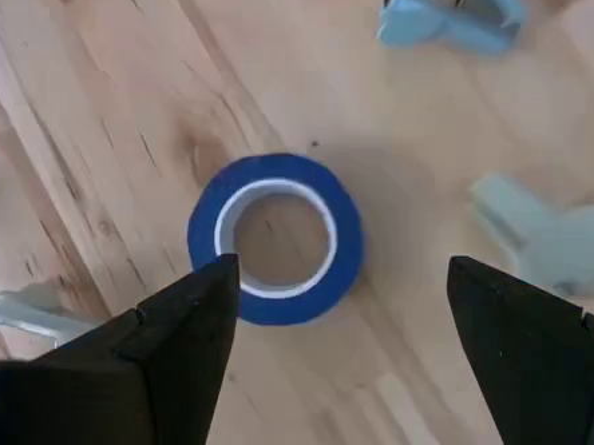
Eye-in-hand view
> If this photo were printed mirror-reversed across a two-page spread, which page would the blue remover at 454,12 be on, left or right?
Left.
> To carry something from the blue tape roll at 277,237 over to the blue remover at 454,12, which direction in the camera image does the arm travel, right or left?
Right.
